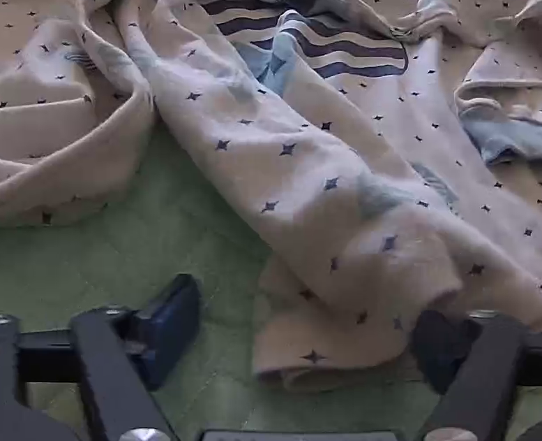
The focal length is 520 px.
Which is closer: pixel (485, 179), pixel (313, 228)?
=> That would be pixel (313, 228).
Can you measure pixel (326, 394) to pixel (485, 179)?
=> About 13.8 cm, straight-line.
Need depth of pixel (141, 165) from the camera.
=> The camera is 18.3 cm from pixel (141, 165).
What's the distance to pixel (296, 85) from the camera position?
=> Around 21.2 cm.
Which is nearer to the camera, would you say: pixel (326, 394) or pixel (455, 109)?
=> It's pixel (326, 394).
